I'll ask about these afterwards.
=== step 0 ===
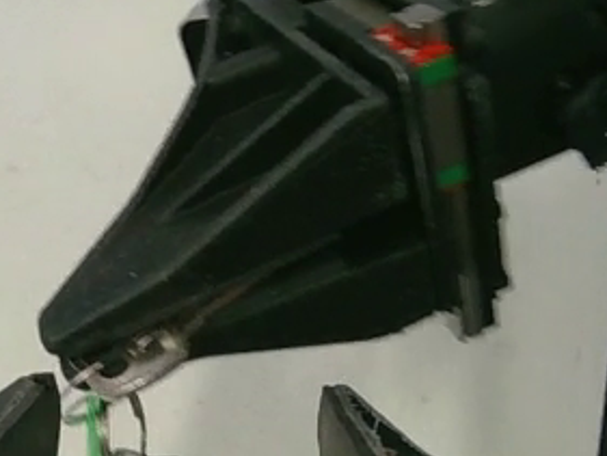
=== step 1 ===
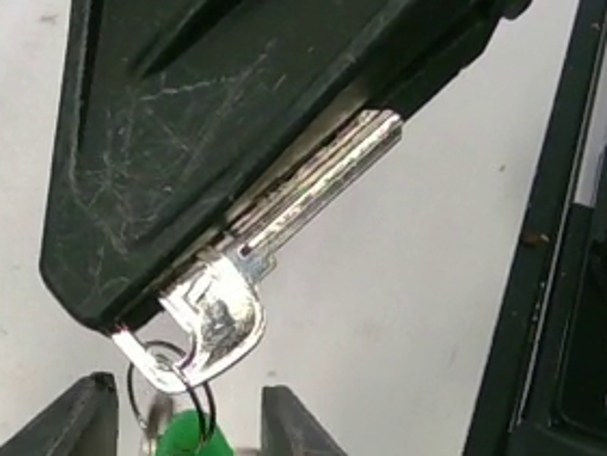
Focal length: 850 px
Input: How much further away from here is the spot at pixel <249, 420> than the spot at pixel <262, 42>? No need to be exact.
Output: 262 mm
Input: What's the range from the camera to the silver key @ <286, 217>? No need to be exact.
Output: 127 mm
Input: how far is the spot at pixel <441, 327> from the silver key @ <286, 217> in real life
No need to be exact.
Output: 317 mm
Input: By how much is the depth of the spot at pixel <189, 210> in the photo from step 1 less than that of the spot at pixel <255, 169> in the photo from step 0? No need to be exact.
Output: 67 mm
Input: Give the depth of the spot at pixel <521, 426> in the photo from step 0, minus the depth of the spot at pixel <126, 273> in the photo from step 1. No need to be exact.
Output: 357 mm
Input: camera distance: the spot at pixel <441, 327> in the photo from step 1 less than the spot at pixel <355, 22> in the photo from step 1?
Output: nope
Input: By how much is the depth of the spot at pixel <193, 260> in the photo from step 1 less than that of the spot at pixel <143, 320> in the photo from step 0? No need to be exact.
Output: 42 mm
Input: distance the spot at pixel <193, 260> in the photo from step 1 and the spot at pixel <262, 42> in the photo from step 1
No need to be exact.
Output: 32 mm
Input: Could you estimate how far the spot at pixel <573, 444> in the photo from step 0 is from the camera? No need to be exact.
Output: 462 mm
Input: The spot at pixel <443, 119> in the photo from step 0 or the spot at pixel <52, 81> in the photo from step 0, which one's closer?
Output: the spot at pixel <443, 119> in the photo from step 0
